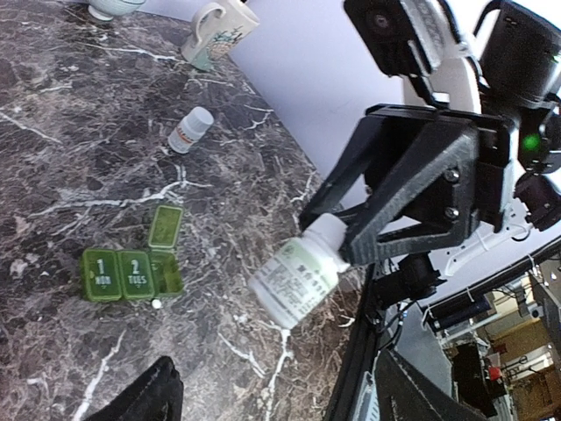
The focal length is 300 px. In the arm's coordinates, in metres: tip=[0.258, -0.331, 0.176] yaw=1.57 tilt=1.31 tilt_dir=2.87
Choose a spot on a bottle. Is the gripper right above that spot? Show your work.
Bottle: pixel (299, 276)
Spot straight below the gripper: (120, 395)
Gap right in the image ≈ 0.007 m
Gap up in the image ≈ 0.040 m
Image right, in the arm's axes = (cos(yaw), sin(yaw)) = (cos(1.57), sin(1.57)) = (0.001, 1.000)
Image up, in the arm's axes = (-sin(yaw), cos(yaw)) = (-1.000, 0.001)
Move = gap right · image right + gap up · image up = 0.007 · (0.001, 1.000) + 0.040 · (-1.000, 0.001) = (-0.040, 0.007) m
New position = tip + move = (0.258, -0.331) + (-0.040, 0.007) = (0.218, -0.324) m
Distance to move = √((-0.040)² + 0.007²) = 0.041 m
Lined up (within 0.02 m)? 0.041 ≥ 0.02, so no
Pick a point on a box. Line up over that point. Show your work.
Box: pixel (98, 263)
Spot straight below the gripper: (120, 395)
Gap right in the image ≈ -0.049 m
Gap up in the image ≈ 0.086 m
Image right, in the arm's axes = (cos(yaw), sin(yaw)) = (cos(1.57), sin(1.57)) = (0.001, 1.000)
Image up, in the arm's axes = (-sin(yaw), cos(yaw)) = (-1.000, 0.001)
Move = gap right · image right + gap up · image up = -0.049 · (0.001, 1.000) + 0.086 · (-1.000, 0.001) = (-0.086, -0.049) m
New position = tip + move = (0.258, -0.331) + (-0.086, -0.049) = (0.172, -0.380) m
Distance to move = √((-0.086)² + (-0.049)²) = 0.099 m
Lined up to begin with (within 0.02 m)? 0.099 ≥ 0.02, so no
